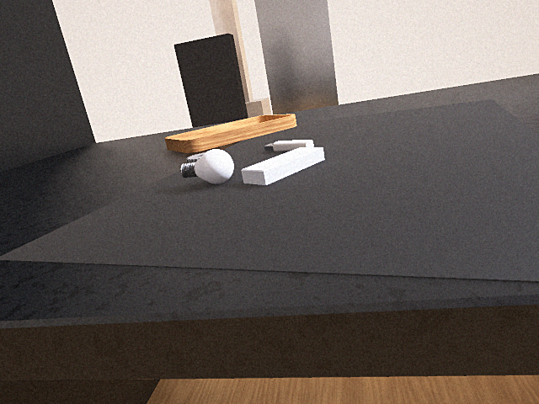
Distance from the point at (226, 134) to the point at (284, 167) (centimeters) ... 23.7 cm
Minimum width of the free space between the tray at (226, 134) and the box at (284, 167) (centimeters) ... 19.2 cm
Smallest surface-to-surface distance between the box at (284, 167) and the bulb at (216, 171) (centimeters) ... 1.2 cm
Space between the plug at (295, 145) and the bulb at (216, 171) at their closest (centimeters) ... 8.7 cm
